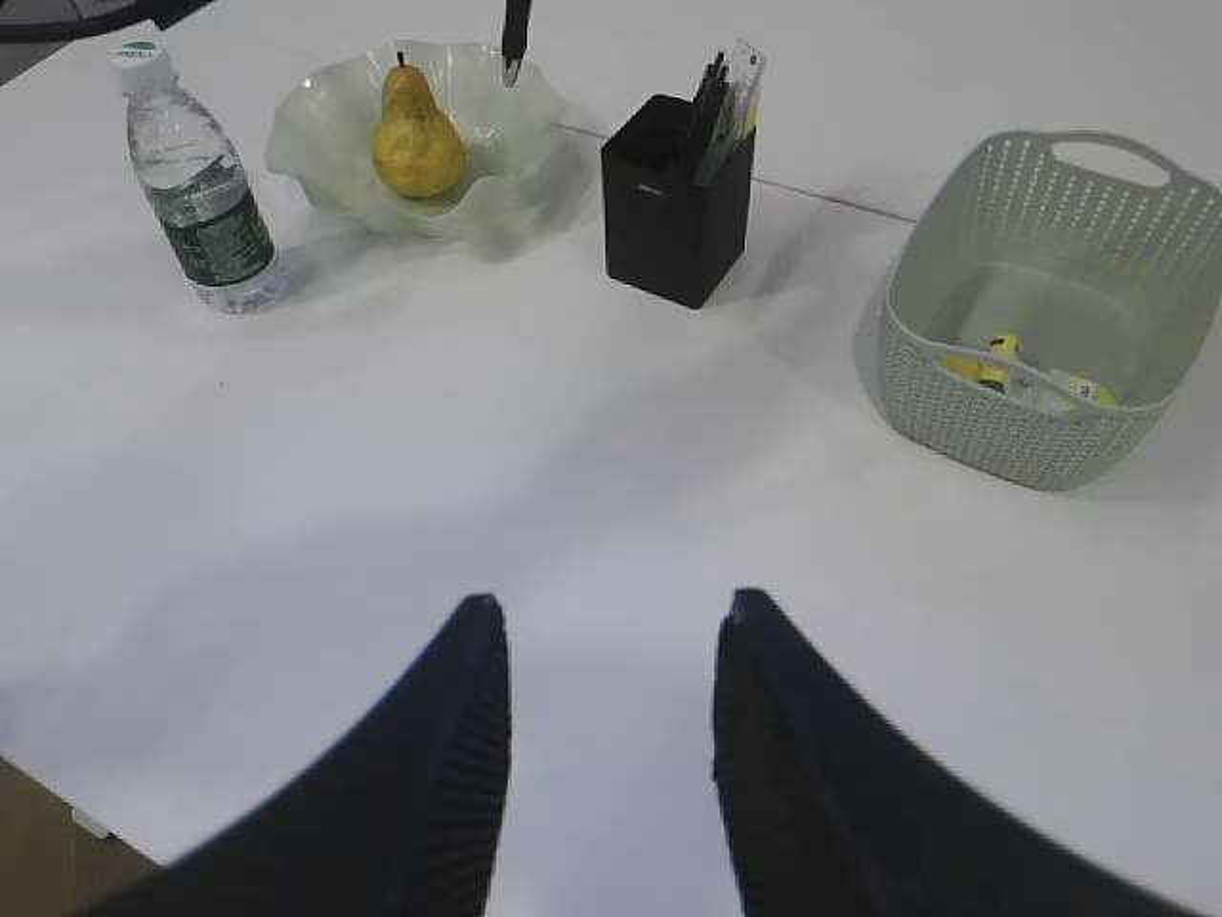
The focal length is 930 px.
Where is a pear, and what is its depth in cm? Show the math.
Location: (417, 144)
Endpoints: (372, 149), (440, 111)
Span in pixels = sqrt((440 - 372)^2 + (149 - 111)^2) = 78 px
Real span ≈ 5.7 cm
Depth = focal length * real span / span in pixels = 930 * 5.7 / 78 = 68.0 cm
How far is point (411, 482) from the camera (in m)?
0.548
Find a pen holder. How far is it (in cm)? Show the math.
Location: (676, 234)
Endpoints: (665, 296), (682, 100)
Span in pixels = sqrt((682 - 665)^2 + (296 - 100)^2) = 197 px
Real span ≈ 12.5 cm
Depth = focal length * real span / span in pixels = 930 * 12.5 / 197 = 59.0 cm
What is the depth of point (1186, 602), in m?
0.477
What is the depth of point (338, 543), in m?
0.523
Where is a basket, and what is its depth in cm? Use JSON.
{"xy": [1045, 249], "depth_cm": 62.0}
